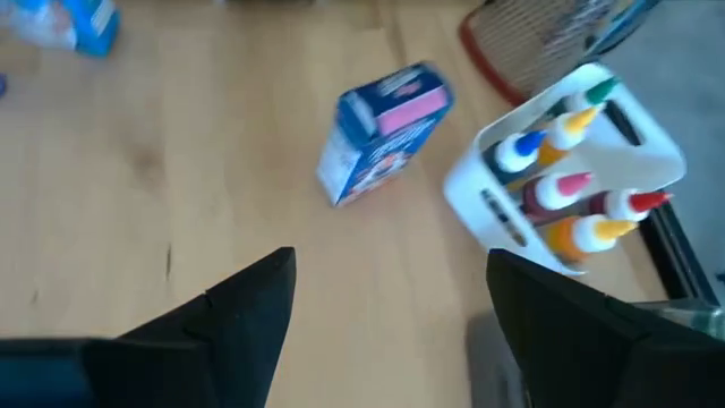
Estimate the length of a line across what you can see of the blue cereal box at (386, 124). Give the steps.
Actual size ≈ 11.5 cm
Endpoints: (320, 161), (450, 91)
Size in pixels = √((450 − 320)² + (161 − 91)²) = 148 px
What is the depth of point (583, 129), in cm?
29.4
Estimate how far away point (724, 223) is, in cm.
148.9
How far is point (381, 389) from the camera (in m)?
0.298
